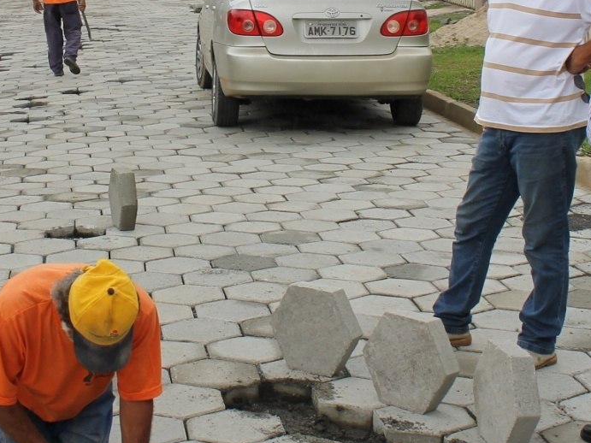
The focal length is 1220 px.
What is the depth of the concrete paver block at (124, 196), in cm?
709.8
